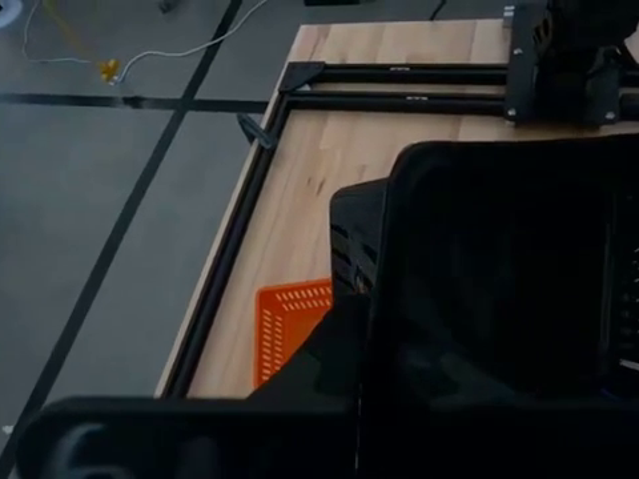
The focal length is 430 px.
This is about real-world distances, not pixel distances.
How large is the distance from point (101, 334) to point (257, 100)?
1143mm

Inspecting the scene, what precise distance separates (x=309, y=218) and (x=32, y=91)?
99.51 inches

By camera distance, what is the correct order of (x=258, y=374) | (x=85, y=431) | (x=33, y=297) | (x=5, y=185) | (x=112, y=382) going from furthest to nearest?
(x=5, y=185)
(x=33, y=297)
(x=112, y=382)
(x=258, y=374)
(x=85, y=431)

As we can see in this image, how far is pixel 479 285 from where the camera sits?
0.15 metres

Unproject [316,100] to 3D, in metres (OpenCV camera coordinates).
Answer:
(-0.005, -0.198, 0.615)

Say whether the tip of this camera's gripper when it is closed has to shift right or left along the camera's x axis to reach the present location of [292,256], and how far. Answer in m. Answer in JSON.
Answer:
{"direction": "left", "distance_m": 0.045}

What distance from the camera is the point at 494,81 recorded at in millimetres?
553

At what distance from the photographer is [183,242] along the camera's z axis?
1649mm

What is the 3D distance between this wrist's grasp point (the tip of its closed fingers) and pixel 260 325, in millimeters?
360

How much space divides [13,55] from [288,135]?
9.237 ft

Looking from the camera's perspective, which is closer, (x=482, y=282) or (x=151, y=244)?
(x=482, y=282)

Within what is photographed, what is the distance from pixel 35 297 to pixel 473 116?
1.79 m

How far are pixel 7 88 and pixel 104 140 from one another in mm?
927

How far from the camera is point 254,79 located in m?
1.98

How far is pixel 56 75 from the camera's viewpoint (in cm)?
238.1

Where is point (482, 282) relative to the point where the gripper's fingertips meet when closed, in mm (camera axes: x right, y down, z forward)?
(47, -4, 45)

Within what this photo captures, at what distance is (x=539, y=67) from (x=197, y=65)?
6.465ft

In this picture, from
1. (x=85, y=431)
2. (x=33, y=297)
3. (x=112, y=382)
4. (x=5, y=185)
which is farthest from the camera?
(x=5, y=185)

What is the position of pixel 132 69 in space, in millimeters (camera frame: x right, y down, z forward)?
(-969, -879, 2242)

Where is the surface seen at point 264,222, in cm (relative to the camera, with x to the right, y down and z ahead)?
(-7.1, -2.1, 55.6)

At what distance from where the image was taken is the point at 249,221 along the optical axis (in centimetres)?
56.3

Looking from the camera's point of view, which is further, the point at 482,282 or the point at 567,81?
the point at 567,81

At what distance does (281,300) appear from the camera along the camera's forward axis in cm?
46.1

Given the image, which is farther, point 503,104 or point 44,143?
point 44,143

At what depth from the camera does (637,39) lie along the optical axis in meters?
0.53

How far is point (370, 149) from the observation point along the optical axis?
1.862 ft

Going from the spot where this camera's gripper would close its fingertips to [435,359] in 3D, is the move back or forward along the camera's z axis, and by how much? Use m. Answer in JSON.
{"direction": "back", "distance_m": 0.039}
